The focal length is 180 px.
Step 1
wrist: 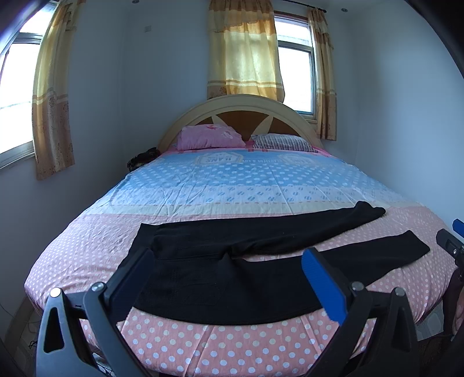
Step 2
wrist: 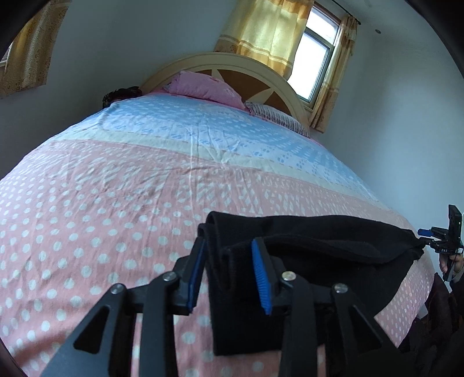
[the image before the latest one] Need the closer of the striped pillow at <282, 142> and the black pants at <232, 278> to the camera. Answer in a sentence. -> Checking the striped pillow at <282, 142> against the black pants at <232, 278>, the one with less depth is the black pants.
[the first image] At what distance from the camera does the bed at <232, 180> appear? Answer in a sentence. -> Relative to the camera, the bed at <232, 180> sits at a depth of 0.81 metres.
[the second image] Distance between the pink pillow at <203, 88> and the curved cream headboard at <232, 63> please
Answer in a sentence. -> Measured point to point, the pink pillow at <203, 88> and the curved cream headboard at <232, 63> are 0.60 metres apart.
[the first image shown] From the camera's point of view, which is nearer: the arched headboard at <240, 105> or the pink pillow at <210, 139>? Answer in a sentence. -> Of the arched headboard at <240, 105> and the pink pillow at <210, 139>, the shallower in depth is the pink pillow.
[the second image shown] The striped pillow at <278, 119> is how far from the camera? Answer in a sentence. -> The distance between the lens and the striped pillow at <278, 119> is 1.46 metres.
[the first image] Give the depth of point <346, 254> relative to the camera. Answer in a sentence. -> The image puts point <346, 254> at a depth of 0.33 metres.
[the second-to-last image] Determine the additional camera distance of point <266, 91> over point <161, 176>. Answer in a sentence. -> Compared with point <161, 176>, point <266, 91> is farther from the lens by 0.83 metres.
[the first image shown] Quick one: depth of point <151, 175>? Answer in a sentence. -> The distance from the camera to point <151, 175> comes out to 0.92 metres.
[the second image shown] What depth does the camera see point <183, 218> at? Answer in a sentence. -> The image puts point <183, 218> at a depth of 0.19 metres.
